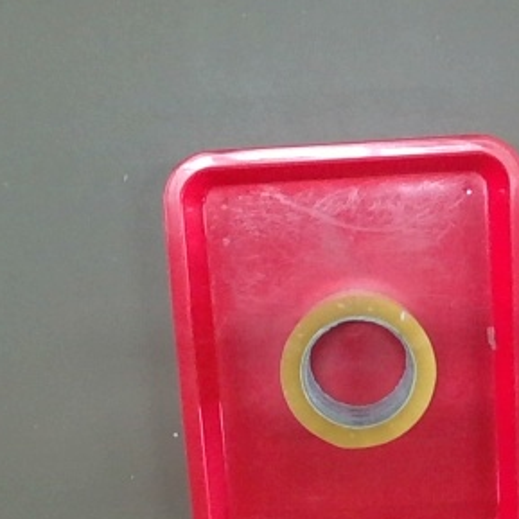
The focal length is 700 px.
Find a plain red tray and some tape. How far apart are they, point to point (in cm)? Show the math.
Plain red tray: pixel (277, 228), depth ≈ 53.8 cm
Tape: pixel (349, 426), depth ≈ 50.8 cm
Difference in the image plane ≈ 15.7 cm
Depth difference = 53.8 - 50.8 = 3.0 cm
Straight-line distance = √(difference in the image plane² + depth difference²) = √(15.7² + 3.0²) = 16.0 cm
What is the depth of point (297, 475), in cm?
56.3
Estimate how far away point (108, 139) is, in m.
0.53
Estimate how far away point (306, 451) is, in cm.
56.1
